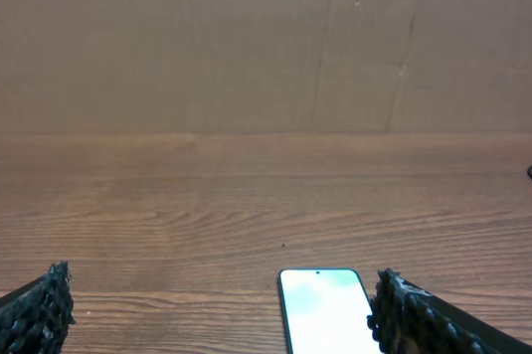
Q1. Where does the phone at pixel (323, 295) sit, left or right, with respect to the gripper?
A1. Looks like right.

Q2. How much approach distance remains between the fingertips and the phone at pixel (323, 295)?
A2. 5.5in more.

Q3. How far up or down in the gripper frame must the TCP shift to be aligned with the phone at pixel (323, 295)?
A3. Move 5.9in down.

